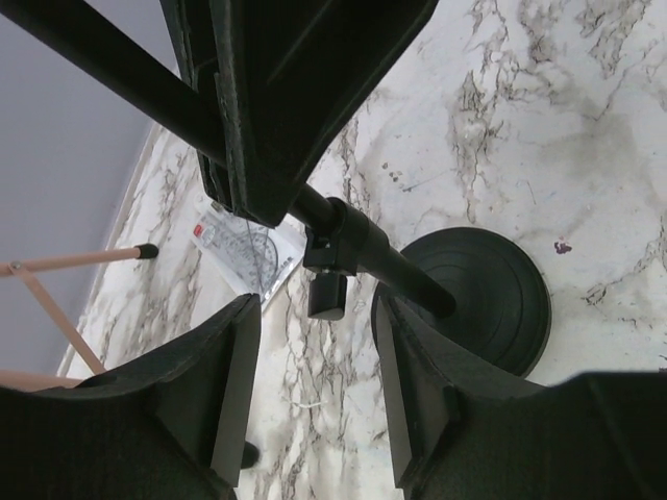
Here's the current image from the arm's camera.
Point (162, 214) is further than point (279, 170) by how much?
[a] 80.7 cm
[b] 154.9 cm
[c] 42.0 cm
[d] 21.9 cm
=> [c]
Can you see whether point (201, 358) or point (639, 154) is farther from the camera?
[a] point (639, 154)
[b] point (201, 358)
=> [a]
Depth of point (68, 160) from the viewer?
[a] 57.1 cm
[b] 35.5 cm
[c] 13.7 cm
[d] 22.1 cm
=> [a]
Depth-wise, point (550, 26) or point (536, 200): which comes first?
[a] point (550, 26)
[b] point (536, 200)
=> [b]
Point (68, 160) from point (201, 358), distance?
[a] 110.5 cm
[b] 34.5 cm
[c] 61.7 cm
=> [c]
